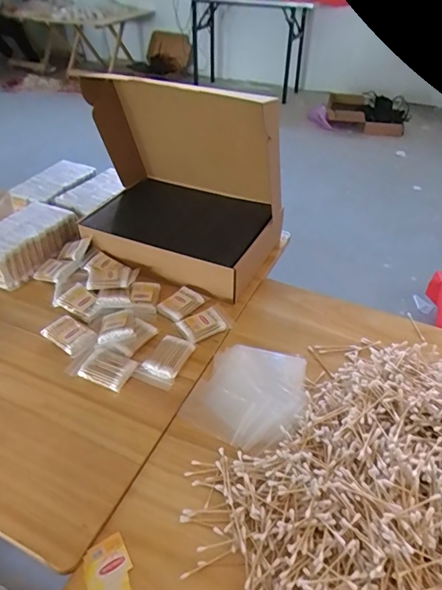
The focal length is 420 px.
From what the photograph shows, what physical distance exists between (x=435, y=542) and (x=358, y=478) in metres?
0.092

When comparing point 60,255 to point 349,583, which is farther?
point 60,255

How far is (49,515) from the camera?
0.498m

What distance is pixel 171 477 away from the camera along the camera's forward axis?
1.764 ft

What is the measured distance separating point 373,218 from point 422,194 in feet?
1.316

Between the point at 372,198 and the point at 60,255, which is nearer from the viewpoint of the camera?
the point at 60,255

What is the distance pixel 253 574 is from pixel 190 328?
37.0 cm

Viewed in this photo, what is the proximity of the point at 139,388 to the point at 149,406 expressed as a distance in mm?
37

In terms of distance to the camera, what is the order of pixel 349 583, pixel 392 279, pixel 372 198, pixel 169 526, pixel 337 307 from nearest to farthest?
1. pixel 349 583
2. pixel 169 526
3. pixel 337 307
4. pixel 392 279
5. pixel 372 198

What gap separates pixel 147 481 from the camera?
53.4 cm

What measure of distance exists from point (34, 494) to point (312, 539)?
0.338 meters

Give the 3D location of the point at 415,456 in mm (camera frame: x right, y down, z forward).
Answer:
(219, 182, 474)

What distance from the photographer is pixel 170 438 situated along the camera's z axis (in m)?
0.575

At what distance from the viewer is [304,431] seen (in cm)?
55.0

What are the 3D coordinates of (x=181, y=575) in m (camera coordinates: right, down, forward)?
(-0.042, 0.302, 0.452)

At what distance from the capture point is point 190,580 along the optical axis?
1.475 feet

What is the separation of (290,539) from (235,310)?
1.290ft

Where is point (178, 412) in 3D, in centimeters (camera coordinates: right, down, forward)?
(-6.2, 16.9, 60.5)

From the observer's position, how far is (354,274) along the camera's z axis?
1.683 metres

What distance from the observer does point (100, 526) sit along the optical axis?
0.488m

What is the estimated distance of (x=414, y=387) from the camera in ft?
1.834

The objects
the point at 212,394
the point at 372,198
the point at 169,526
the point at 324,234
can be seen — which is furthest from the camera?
the point at 372,198

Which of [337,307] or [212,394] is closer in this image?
[212,394]
